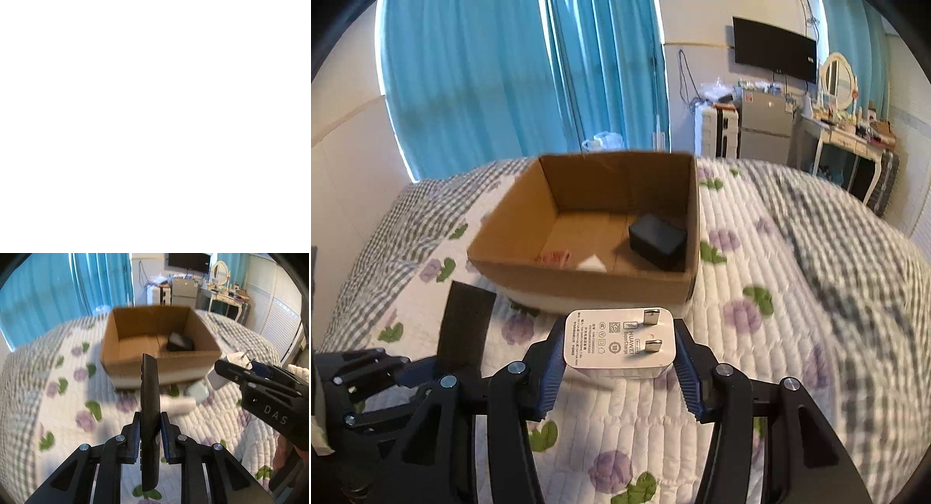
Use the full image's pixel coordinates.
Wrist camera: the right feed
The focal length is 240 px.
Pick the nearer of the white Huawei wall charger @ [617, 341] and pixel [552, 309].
white Huawei wall charger @ [617, 341]
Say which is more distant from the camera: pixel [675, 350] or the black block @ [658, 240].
black block @ [658, 240]
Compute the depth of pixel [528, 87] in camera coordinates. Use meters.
1.285
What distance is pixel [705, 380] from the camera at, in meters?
0.069
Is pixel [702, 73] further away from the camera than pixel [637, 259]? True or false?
True
